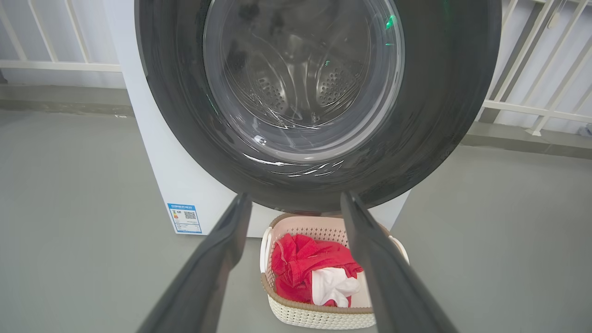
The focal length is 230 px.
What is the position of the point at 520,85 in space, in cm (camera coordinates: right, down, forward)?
(125.3, -49.5, 119.4)

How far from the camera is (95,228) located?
0.558m

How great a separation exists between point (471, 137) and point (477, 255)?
901 millimetres

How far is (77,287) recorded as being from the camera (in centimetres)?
44.6

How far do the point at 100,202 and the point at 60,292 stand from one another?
0.260 meters

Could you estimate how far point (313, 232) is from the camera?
22.66 inches

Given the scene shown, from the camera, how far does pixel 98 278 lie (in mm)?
470

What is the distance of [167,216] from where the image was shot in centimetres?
62.4

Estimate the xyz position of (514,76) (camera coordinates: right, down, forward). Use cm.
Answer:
(119.6, -53.9, 117.3)

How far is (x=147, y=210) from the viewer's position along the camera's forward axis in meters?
0.632

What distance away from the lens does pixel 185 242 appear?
57.6 cm

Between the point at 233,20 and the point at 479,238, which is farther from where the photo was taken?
the point at 479,238

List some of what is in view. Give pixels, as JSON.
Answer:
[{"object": "perforated steel drum", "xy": [332, 83]}]

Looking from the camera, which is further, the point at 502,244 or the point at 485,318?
the point at 502,244

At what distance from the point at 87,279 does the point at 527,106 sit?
2054 mm

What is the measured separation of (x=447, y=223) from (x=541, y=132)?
1.171 metres

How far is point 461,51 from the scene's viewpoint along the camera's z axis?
32.2 centimetres
